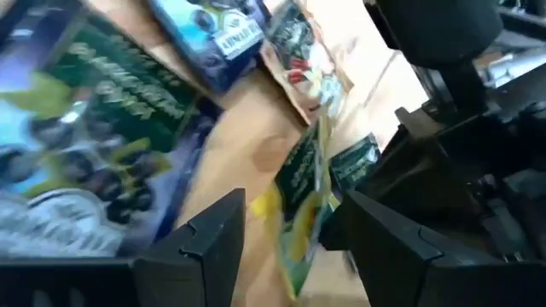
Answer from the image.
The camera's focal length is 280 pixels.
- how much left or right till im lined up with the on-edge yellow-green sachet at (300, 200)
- Right by 2 mm.
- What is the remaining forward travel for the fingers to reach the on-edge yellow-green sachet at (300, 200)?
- 21 mm.
